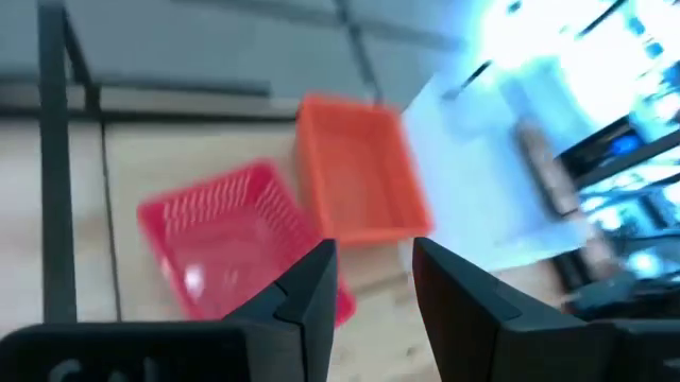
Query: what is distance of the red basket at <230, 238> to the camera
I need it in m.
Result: The estimated depth of the red basket at <230, 238> from the camera is 0.321 m.
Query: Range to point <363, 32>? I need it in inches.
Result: From the viewpoint of this photo, point <363, 32> is 84.0 in away.
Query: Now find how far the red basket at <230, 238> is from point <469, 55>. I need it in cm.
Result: The estimated distance from the red basket at <230, 238> to point <469, 55> is 273.2 cm.
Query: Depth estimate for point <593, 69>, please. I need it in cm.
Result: Point <593, 69> sits 306.1 cm from the camera.
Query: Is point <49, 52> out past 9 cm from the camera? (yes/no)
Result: yes
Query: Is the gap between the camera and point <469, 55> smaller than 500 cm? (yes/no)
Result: yes
